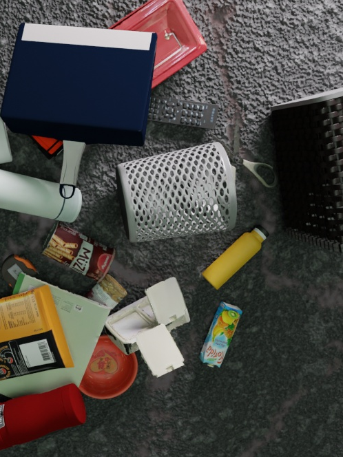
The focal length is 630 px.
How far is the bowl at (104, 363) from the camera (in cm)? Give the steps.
Edge pixels: (110, 337), (85, 395)
Real size ≈ 12.3 cm
Size in the image = √((110 − 85)² + (395 − 337)²) = 63 px
Distance from the camera = focal length × real size ÷ size in the image = 630 × 12.3 ÷ 63 = 123.0 cm
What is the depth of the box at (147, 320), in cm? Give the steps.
Edge pixels: (114, 341), (182, 295)
Real size ≈ 14.6 cm
Size in the image = √((182 − 114)² + (341 − 295)²) = 82 px
Distance from the camera = focal length × real size ÷ size in the image = 630 × 14.6 ÷ 82 = 112.2 cm
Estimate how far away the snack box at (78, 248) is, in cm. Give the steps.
Edge pixels: (48, 237), (109, 267)
Real size ≈ 12.6 cm
Size in the image = √((109 − 48)² + (267 − 237)²) = 68 px
Distance from the camera = focal length × real size ÷ size in the image = 630 × 12.6 ÷ 68 = 116.7 cm
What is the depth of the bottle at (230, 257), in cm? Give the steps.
Edge pixels: (208, 282), (264, 229)
Real size ≈ 14.7 cm
Size in the image = √((264 − 208)² + (282 − 229)²) = 77 px
Distance from the camera = focal length × real size ÷ size in the image = 630 × 14.7 ÷ 77 = 120.3 cm
